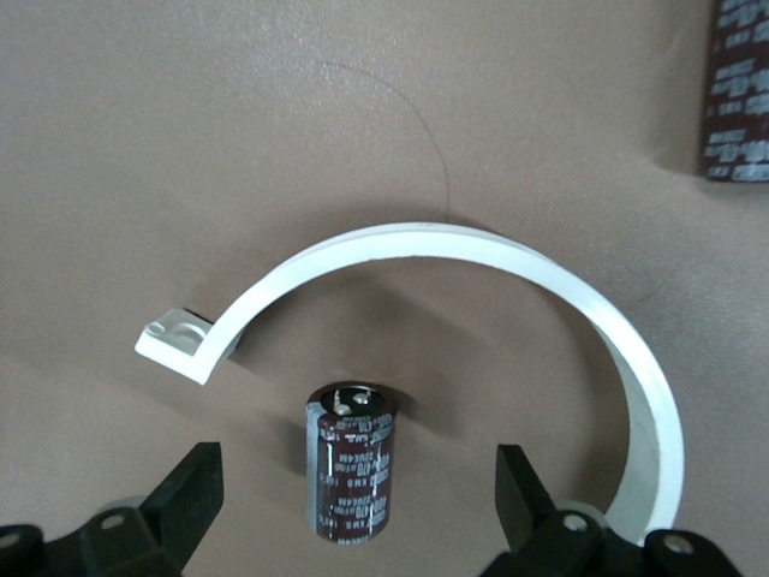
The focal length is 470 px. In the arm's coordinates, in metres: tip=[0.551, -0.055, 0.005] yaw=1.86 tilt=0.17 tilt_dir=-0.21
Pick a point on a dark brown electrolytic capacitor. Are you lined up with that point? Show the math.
Dark brown electrolytic capacitor: pixel (352, 464)
Where the gripper would land: (359, 469)
Gap right in the image ≈ 0.001 m
Gap up in the image ≈ 0.012 m
Image right, in the arm's axes = (cos(yaw), sin(yaw)) = (cos(1.86), sin(1.86)) = (-0.285, 0.958)
Image up, in the arm's axes = (-sin(yaw), cos(yaw)) = (-0.958, -0.285)
Move = gap right · image right + gap up · image up = 0.001 · (-0.285, 0.958) + 0.012 · (-0.958, -0.285) = (-0.012, -0.002) m
Goal = tip + move = (0.551, -0.055) + (-0.012, -0.002) = (0.539, -0.057) m
Length of the move = √((-0.012)² + (-0.002)²) = 0.012 m
Lined up (within 0.02 m)? 0.012 < 0.02, so yes
